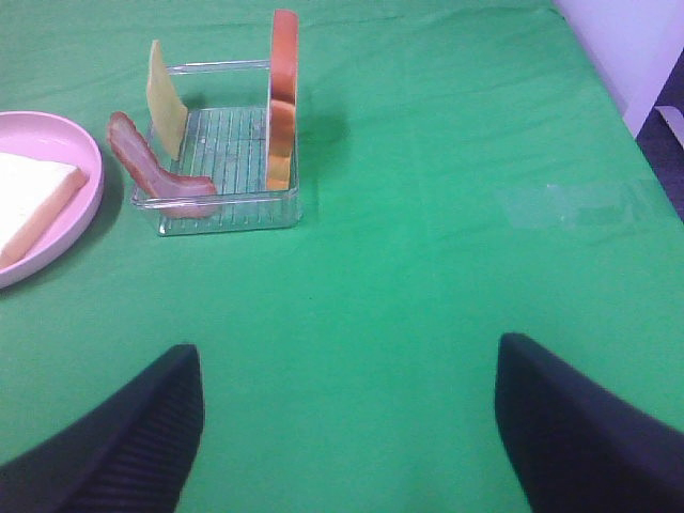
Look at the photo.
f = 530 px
How far in front of the tool tip does the cheese at 36,187 sit along the gripper's axis, ignoring sideways offset? A rough figure will do.
=> The remaining forward travel before the fingers are even with the cheese at 36,187 is 35 cm.
Does the TCP fall short of the bacon strip at 131,150 after 72 cm along its heading? Return a boolean.
=> false
To get my fingers lined up with the cheese at 36,187, which way and how far do I move sideways? A rough figure will do.
=> The left/right displacement of the cheese at 36,187 relative to the tool tip is 25 cm left.
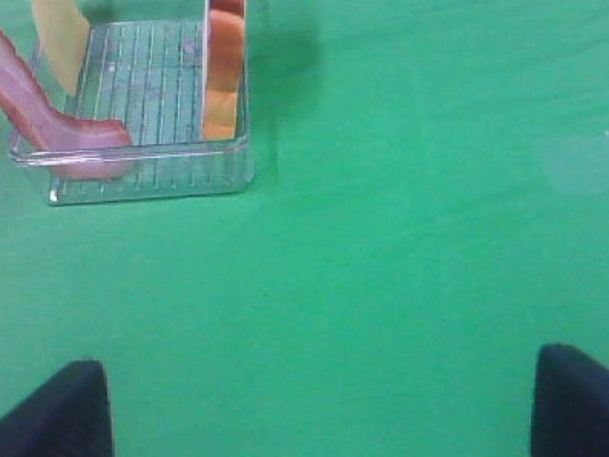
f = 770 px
How far in front of the tool tip does the bacon strip at 9,82 sit along the gripper's axis, ignoring sideways offset? A rough figure will do.
=> The remaining forward travel before the fingers are even with the bacon strip at 9,82 is 32 cm.
To get my fingers lined up with the bacon strip at 9,82, which way and how far do I move sideways? A rough figure will do.
=> The left/right displacement of the bacon strip at 9,82 relative to the tool tip is 16 cm left.
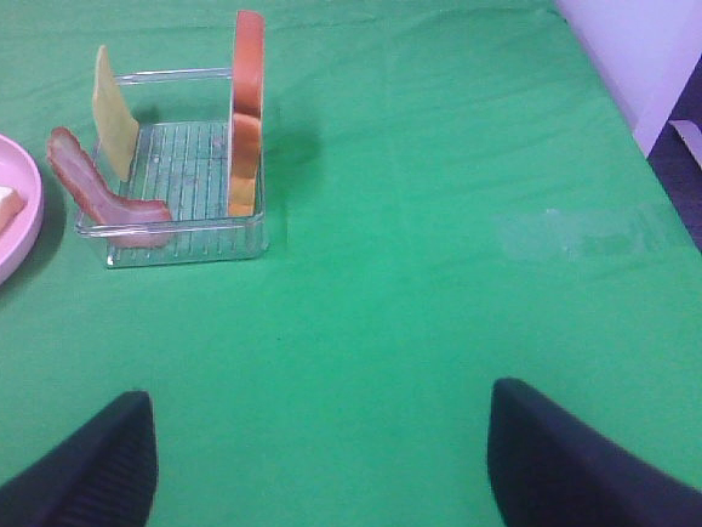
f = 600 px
How far in front of the tool tip does the bacon strip at 73,164 sit along the gripper's axis, ignoring sideways offset? A rough figure will do.
=> The remaining forward travel before the fingers are even with the bacon strip at 73,164 is 33 cm.
To get my fingers lined up with the bacon strip at 73,164, which way and how far do I move sideways? A rough figure will do.
=> The left/right displacement of the bacon strip at 73,164 relative to the tool tip is 16 cm left.
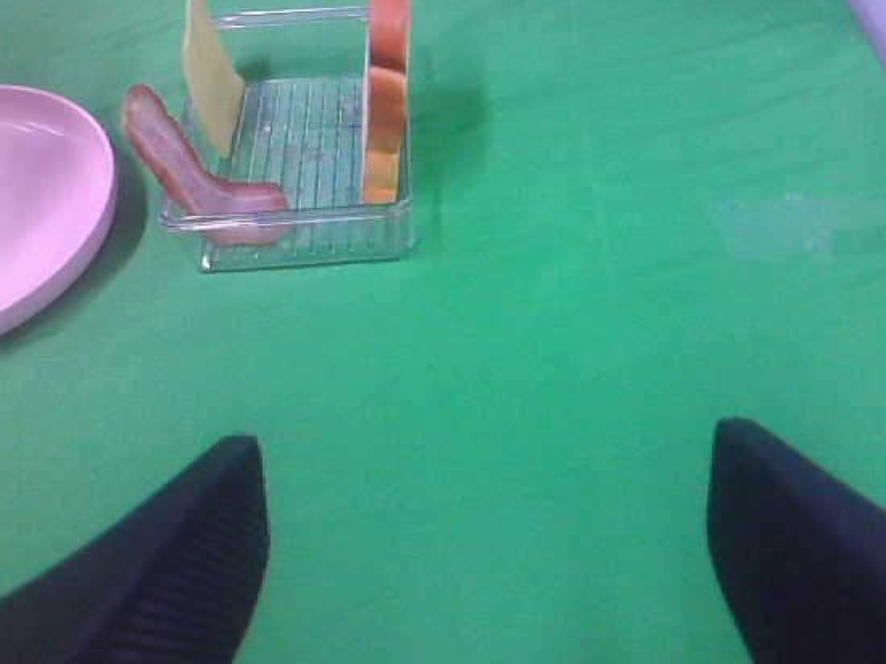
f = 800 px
How far in front of the tool tip does the bacon strip at 160,142 sit along the gripper's axis, ignoring sideways offset? A rough figure will do.
=> The remaining forward travel before the fingers are even with the bacon strip at 160,142 is 32 cm.
To get my fingers lined up with the bacon strip at 160,142, which way and how far do I move sideways? A rough figure will do.
=> The left/right displacement of the bacon strip at 160,142 relative to the tool tip is 16 cm left.
